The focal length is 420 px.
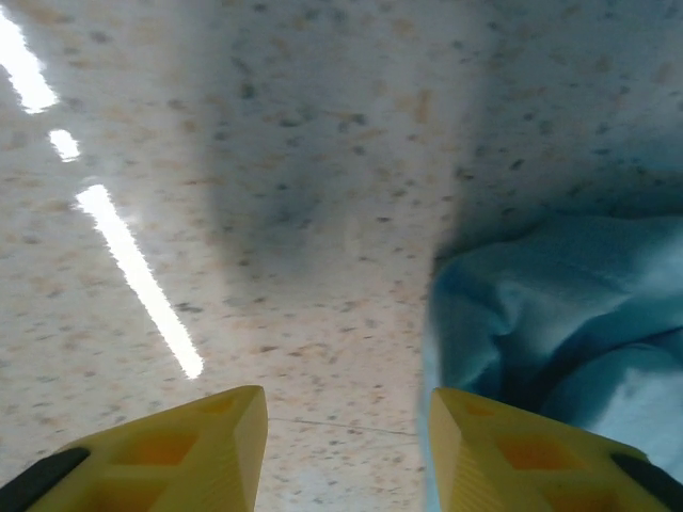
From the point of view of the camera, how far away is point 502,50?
9.0 centimetres

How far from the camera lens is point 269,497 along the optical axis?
0.533ft

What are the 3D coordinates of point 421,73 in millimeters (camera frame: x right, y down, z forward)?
(17, -40, 91)

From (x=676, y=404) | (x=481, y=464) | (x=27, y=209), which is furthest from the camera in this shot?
(x=676, y=404)

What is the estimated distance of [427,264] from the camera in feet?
0.385

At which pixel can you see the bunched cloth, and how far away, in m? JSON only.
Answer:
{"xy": [555, 309], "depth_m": 0.101}

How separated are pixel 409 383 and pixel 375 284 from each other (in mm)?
45

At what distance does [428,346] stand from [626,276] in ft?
0.179

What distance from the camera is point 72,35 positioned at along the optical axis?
0.249ft

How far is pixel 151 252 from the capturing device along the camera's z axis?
10.1 centimetres

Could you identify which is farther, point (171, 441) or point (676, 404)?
point (676, 404)

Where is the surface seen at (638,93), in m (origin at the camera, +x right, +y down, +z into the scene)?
(0.073, -0.040, 0.101)

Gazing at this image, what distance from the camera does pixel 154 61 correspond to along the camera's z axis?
0.264ft

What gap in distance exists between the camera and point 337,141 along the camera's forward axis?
3.76 inches

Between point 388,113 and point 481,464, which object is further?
point 388,113

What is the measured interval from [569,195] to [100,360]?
137mm

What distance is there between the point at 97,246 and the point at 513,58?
0.105m

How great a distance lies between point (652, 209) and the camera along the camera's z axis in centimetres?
12.0
